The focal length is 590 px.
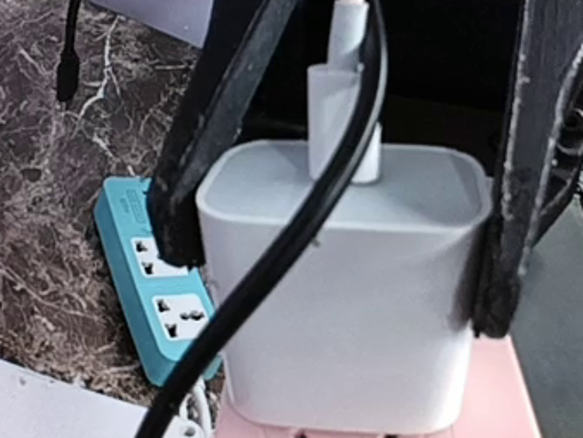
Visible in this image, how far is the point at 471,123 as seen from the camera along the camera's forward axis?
140 millimetres

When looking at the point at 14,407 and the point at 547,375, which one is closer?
the point at 14,407

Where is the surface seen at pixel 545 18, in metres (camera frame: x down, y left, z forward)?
(-0.033, -0.041, 0.087)

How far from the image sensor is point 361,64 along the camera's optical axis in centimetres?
8.4

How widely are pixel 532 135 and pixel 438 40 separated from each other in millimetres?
64

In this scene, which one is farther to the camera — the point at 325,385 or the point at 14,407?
the point at 14,407

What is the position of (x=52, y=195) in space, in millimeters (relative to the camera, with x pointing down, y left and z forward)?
(-15, 182, 428)

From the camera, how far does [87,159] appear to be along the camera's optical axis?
1.539ft

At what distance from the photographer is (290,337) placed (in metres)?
0.085

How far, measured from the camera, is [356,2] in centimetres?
8.3

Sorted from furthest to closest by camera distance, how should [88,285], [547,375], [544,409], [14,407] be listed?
[547,375] > [544,409] > [88,285] > [14,407]

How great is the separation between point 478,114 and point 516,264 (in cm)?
7.4

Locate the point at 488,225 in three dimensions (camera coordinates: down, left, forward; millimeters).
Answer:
(1, -26, 77)

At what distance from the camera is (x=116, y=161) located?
487 millimetres

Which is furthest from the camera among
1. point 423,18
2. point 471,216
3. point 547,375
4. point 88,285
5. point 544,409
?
point 547,375

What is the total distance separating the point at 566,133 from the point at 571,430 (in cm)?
50.2

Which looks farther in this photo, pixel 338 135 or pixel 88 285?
pixel 88 285

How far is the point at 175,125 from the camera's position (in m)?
0.091

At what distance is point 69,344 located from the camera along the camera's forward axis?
0.357 meters

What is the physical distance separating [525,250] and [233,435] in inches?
2.23

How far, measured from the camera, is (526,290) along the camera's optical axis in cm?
65.1

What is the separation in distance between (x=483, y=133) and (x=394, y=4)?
3.8 cm

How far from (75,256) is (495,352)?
353mm
